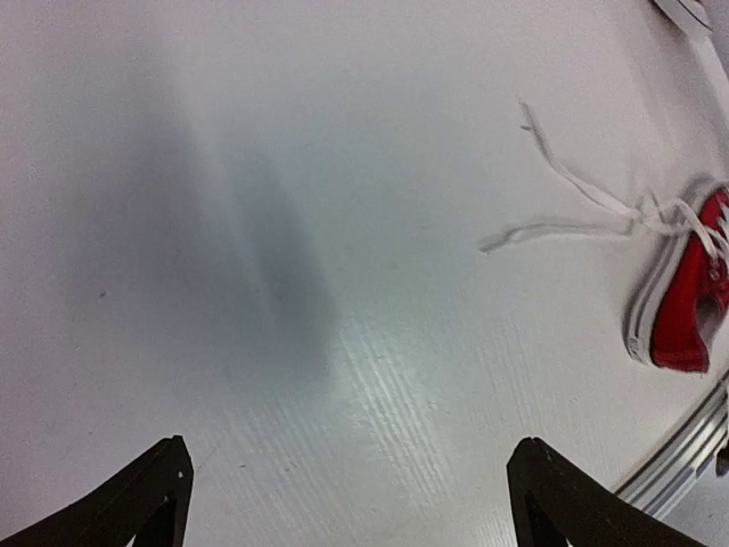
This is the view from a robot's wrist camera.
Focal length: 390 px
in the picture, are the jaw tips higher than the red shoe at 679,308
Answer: No.
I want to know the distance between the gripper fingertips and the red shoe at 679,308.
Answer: It measures 29.9 cm.
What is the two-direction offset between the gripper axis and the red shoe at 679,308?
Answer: Move 26.1 cm right and 4.5 cm down.
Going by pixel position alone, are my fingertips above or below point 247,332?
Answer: In the picture, the fingertips are below point 247,332.
